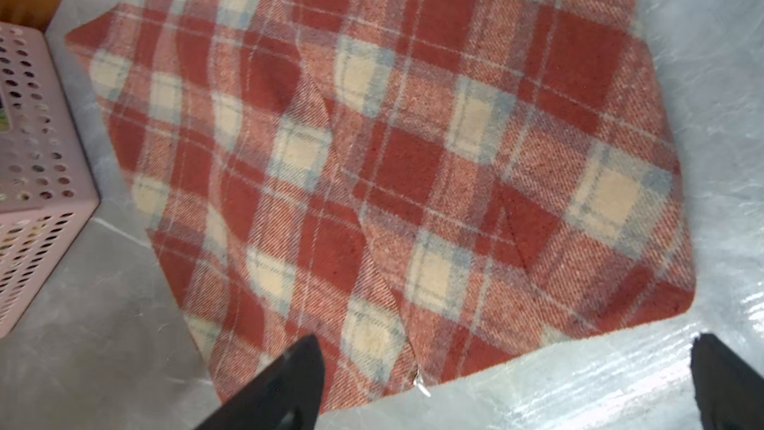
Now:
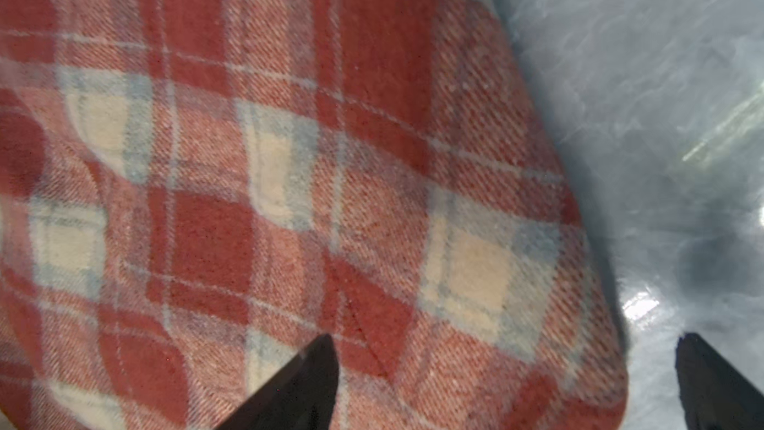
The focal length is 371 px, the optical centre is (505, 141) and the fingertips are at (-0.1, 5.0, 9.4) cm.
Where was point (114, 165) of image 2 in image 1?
[354, 103]
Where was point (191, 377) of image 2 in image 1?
[367, 258]
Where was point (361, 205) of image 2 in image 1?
[534, 151]
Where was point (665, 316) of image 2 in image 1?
[723, 251]
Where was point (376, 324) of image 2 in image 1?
[527, 229]
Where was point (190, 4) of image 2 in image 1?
[446, 14]
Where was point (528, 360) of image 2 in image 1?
[636, 257]
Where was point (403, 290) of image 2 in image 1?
[555, 207]
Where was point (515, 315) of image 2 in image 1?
[633, 226]
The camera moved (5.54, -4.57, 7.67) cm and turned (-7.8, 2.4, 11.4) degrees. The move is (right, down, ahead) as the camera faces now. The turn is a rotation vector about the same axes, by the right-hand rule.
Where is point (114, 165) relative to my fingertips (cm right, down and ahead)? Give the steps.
Match in image 1: (354, 103)
Lens distortion: small
With the camera's turn undone = (354, 103) rotated by (7.8, -2.4, -11.4) degrees = (323, 84)
Parallax in x = 323 - 114 = 209 px
Pixels from centre = 323 - 505 = -182 px
Depth = (focal length × move right - pixels from centre × move ahead) / parallax = (371 × 5.54 - (-182) × 7.67) / 209 = (2055.34 - (-1395.94)) / 209 = 3451.28 / 209 = 16.5 cm
Right of the camera = (x - centre x) × depth / focal length = (114 - 505) × 16.5 / 371 = -17.4 cm
Down from the camera = (y - centre y) × depth / focal length = (165 - 141) × 16.5 / 371 = 1.1 cm
Offset = (right, down, depth) - fingertips = (-17.4, 1.1, 16.5) - (-0.1, 5.0, 9.4) = (-17.3, -3.9, 7.1) cm
Would closing now pinch that exact spot? no
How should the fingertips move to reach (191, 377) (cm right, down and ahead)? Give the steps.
Match in image 1: (367, 258)
Lens distortion: small
With the camera's turn undone = (367, 258) rotated by (7.8, -2.4, -11.4) degrees = (375, 232)
Parallax in x = 375 - 191 = 184 px
Pixels from centre = 375 - 505 = -130 px
Depth = (focal length × move right - pixels from centre × move ahead) / parallax = (371 × 5.54 - (-130) × 7.67) / 184 = (2055.34 - (-997.1)) / 184 = 3052.44 / 184 = 16.6 cm
Right of the camera ≈ -14.0 cm
Down from the camera ≈ 9.9 cm
Offset = (right, down, depth) - fingertips = (-14.0, 9.9, 16.6) - (-0.1, 5.0, 9.4) = (-13.9, 4.9, 7.2) cm
Would closing now pinch that exact spot? no
